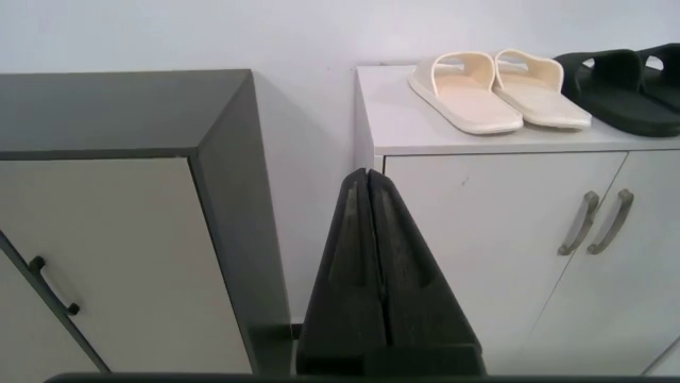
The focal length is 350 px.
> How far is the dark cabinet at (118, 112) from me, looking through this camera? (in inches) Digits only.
18.0
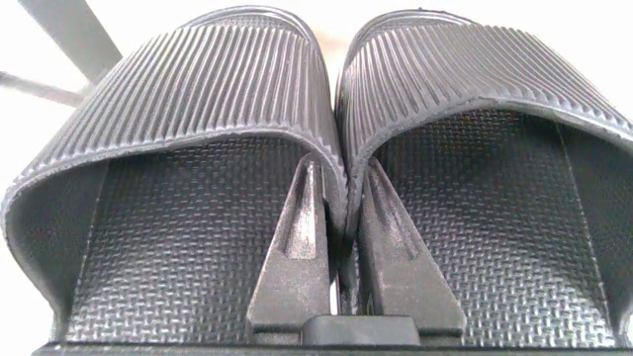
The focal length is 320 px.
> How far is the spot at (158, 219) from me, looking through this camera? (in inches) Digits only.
4.4
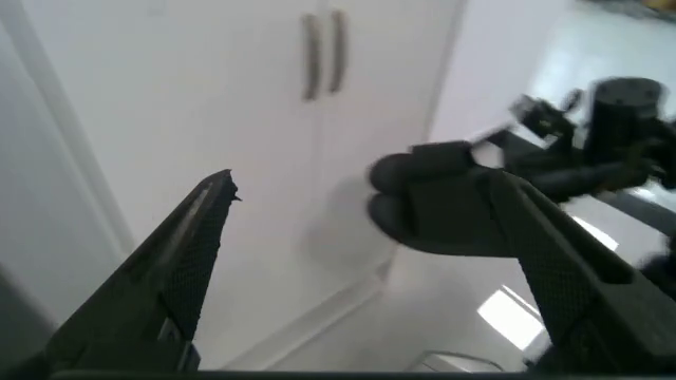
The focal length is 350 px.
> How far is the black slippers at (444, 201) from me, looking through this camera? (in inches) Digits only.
15.1
